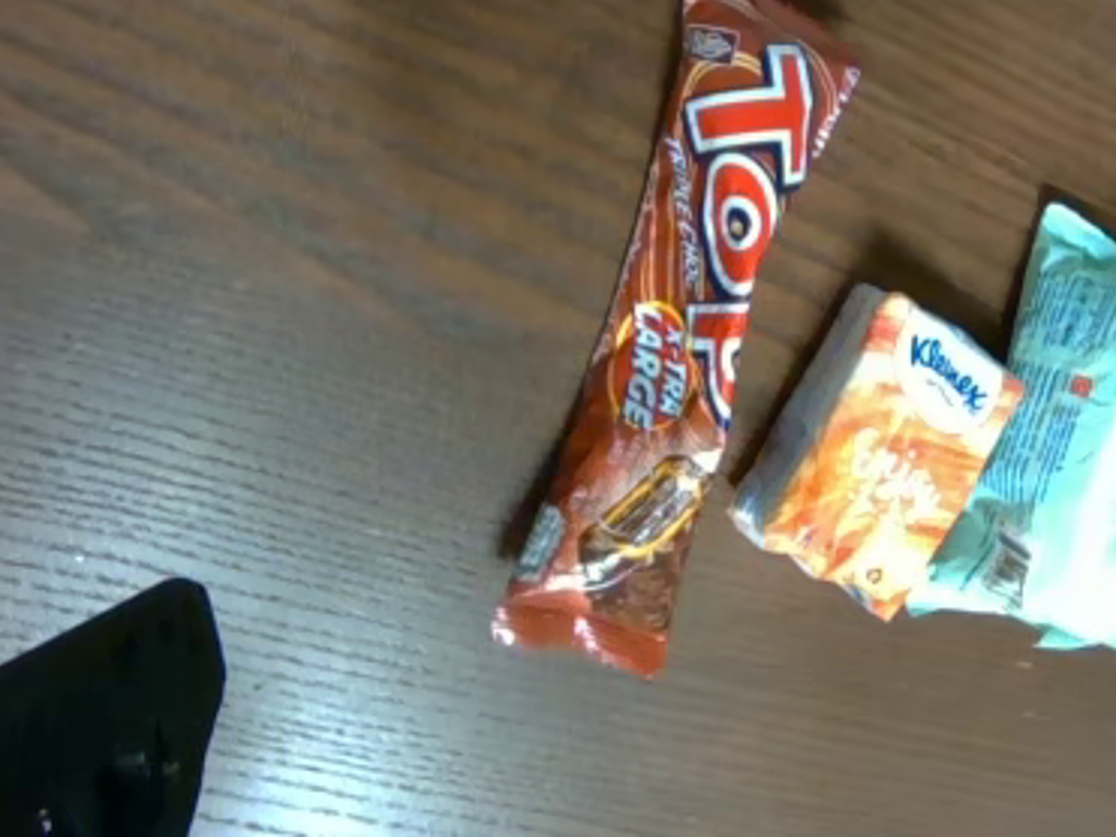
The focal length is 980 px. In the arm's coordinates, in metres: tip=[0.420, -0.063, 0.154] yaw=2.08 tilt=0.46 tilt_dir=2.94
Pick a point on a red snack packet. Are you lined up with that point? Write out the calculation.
Red snack packet: pixel (765, 82)
Spot straight below the gripper: (473, 362)
Gap right in the picture ≈ 0.063 m
Gap up in the picture ≈ 0.069 m
Picture right, in the arm's axes = (cos(yaw), sin(yaw)) = (cos(2.08), sin(2.08)) = (-0.487, 0.873)
Picture up, in the arm's axes = (-sin(yaw), cos(yaw)) = (-0.873, -0.487)
Move = gap right × picture right + gap up × picture up = 0.063 × (-0.487, 0.873) + 0.069 × (-0.873, -0.487) = (-0.091, 0.021) m
Goal = tip + move = (0.420, -0.063) + (-0.091, 0.021) = (0.329, -0.042) m
Distance to move = √((-0.091)² + 0.021²) = 0.093 m
Lined up (within 0.02 m)? 0.093 ≥ 0.02, so no
